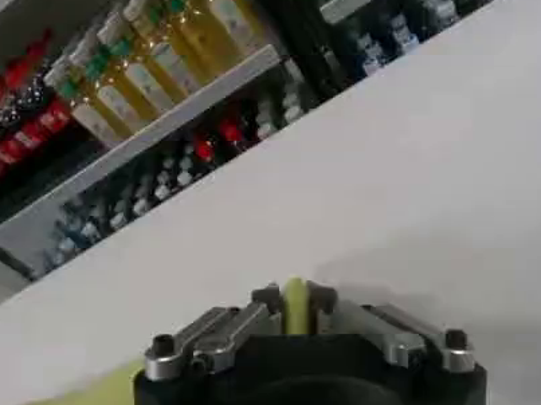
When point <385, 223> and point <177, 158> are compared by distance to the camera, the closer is point <385, 223>.
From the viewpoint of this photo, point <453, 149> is 0.252 m away.
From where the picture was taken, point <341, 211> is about 0.271 m away.
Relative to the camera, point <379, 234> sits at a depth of 0.240 m.
